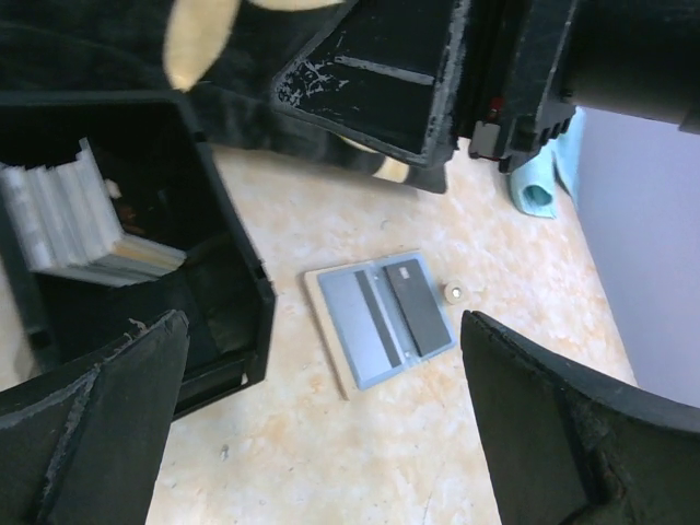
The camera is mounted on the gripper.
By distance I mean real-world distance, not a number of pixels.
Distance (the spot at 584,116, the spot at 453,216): 44 cm
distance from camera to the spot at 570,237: 70 cm
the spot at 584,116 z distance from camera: 82 cm
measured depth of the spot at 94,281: 25 cm
